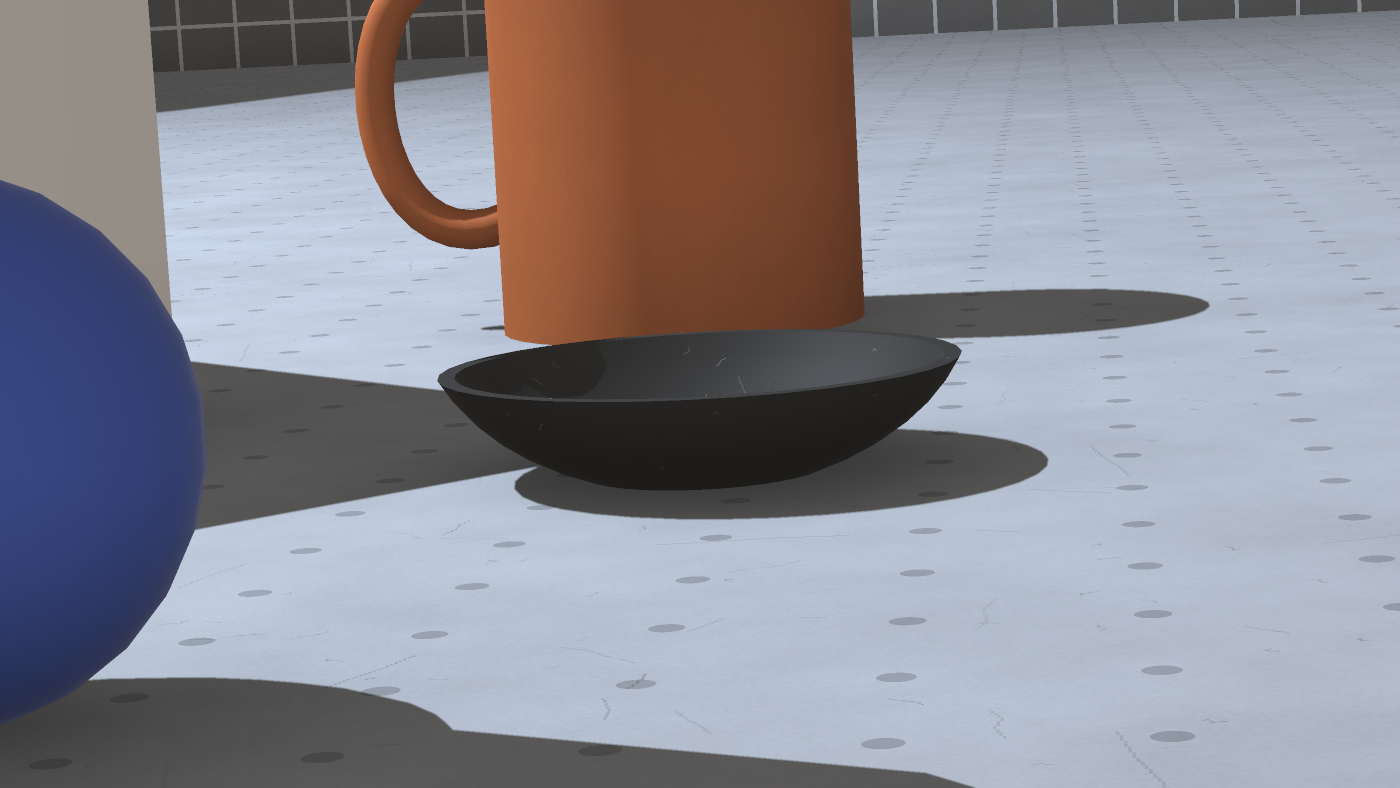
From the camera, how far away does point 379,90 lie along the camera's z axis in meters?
0.795

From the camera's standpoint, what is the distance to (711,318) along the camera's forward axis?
2.450ft

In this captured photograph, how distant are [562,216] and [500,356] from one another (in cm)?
16.9

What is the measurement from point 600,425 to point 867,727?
15.8cm

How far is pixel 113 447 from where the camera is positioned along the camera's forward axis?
37.1 centimetres

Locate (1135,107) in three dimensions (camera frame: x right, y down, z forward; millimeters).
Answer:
(226, -149, 1644)

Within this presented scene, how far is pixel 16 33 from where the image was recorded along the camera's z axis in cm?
62.2

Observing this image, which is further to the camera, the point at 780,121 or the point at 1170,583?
the point at 780,121

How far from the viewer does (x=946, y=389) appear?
0.650 m

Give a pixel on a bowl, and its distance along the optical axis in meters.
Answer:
(706,424), 0.520 meters

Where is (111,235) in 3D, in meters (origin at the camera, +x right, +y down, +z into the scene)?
(-0.119, -0.032, 0.639)

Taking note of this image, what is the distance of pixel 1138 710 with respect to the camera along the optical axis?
0.374 meters

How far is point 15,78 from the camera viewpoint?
2.042ft

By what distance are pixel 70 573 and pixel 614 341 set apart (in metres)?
0.242

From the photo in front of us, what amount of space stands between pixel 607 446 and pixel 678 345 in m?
0.080

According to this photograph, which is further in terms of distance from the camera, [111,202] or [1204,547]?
[111,202]

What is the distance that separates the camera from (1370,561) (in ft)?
1.488

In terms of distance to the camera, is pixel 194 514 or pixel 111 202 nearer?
pixel 194 514
